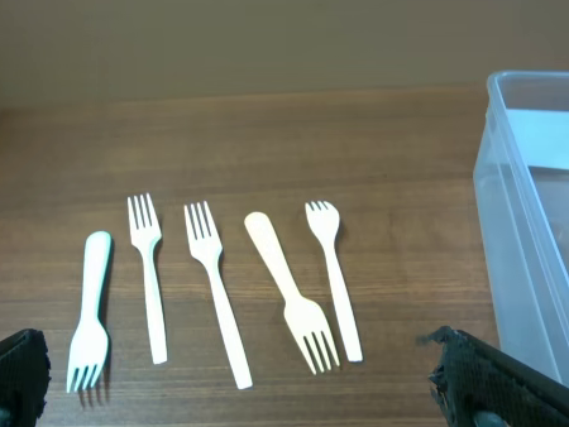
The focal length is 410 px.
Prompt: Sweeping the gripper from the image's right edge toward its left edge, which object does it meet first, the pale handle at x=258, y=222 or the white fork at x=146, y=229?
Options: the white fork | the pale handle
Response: the pale handle

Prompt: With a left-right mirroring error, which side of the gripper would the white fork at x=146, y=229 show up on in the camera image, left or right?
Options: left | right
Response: right

